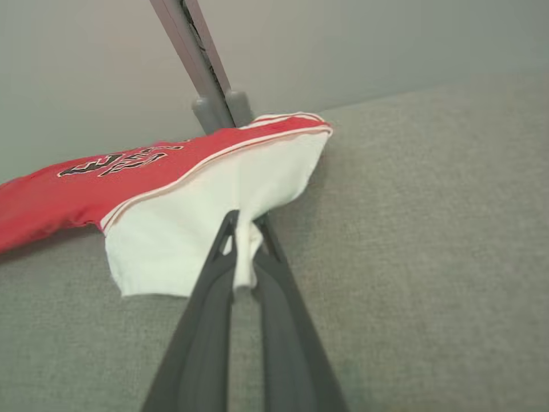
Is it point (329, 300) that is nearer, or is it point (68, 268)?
point (329, 300)

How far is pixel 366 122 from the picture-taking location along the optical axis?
24.2cm

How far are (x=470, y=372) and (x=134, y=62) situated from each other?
539mm

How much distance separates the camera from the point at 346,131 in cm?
24.0

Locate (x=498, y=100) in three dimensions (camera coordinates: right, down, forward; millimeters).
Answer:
(176, -83, 228)

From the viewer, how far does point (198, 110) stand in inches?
20.08

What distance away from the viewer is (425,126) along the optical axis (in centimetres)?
22.5

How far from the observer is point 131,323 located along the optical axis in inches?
6.78

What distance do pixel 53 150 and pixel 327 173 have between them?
2.138 ft

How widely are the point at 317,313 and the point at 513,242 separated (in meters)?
0.115

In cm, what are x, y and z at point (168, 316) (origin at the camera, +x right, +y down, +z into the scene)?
(-6.6, 6.9, 17.1)

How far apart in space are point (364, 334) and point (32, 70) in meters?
0.614

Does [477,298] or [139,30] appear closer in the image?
[477,298]

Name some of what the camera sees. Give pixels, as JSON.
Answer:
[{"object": "jersey", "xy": [56, 194]}]

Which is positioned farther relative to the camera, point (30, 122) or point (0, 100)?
point (30, 122)

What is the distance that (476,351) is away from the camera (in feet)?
0.450

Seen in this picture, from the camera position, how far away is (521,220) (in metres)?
0.168

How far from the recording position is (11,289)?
20.9 cm
